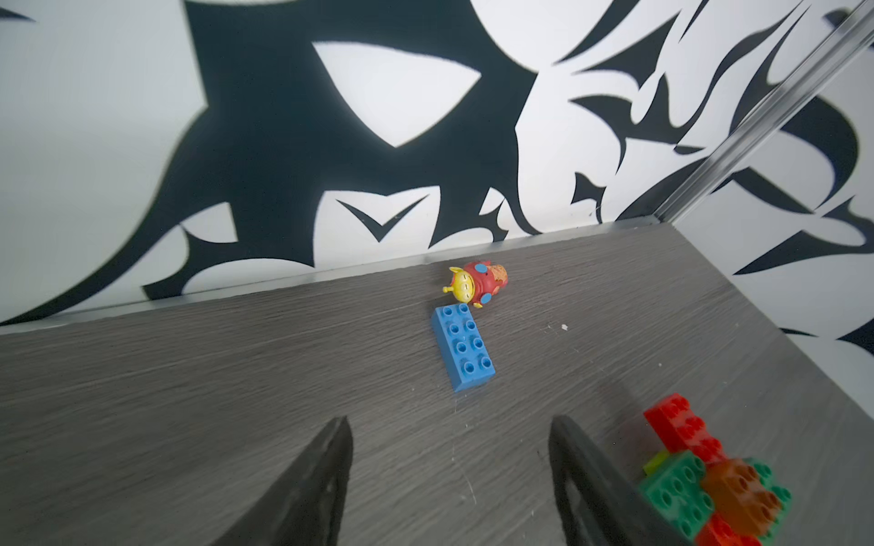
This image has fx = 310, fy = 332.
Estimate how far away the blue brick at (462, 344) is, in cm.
26.6
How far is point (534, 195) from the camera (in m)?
0.381
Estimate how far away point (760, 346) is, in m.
0.436
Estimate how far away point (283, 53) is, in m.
0.177
